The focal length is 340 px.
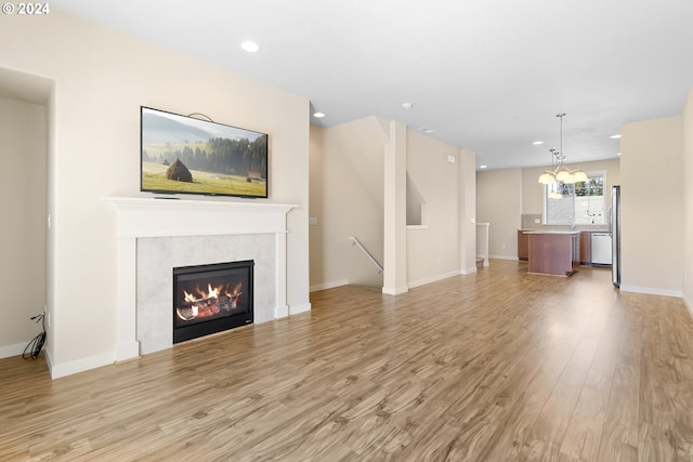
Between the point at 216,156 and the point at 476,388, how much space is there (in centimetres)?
311

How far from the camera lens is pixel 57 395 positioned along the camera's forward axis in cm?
232

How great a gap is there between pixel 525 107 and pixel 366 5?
330cm

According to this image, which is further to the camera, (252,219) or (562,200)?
(562,200)

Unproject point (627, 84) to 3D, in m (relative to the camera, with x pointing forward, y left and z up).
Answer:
(4.01, -3.31, 1.72)

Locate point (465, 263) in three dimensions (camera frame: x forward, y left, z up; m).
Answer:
(7.75, -2.70, -0.74)

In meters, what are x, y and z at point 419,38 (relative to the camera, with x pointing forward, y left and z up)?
(2.98, -0.64, 1.69)

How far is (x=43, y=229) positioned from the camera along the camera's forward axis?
128 inches

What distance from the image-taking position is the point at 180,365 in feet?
9.23

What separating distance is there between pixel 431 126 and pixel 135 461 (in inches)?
223

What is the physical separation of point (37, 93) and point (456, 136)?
6.07m

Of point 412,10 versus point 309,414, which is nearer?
point 309,414

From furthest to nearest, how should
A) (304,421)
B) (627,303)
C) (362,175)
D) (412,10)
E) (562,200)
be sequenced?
(562,200) > (362,175) > (627,303) > (412,10) > (304,421)

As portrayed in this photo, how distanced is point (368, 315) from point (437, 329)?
94cm

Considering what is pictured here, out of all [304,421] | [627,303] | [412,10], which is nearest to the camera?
[304,421]

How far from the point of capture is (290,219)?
4254 mm

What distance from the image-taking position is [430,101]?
4.58 meters

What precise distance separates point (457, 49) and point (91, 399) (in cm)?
402

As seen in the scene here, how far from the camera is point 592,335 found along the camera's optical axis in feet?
11.5

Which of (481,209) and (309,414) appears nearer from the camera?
(309,414)

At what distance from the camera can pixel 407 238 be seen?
19.9 feet

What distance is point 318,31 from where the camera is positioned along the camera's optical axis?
2.88m

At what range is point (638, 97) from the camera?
4.43 metres
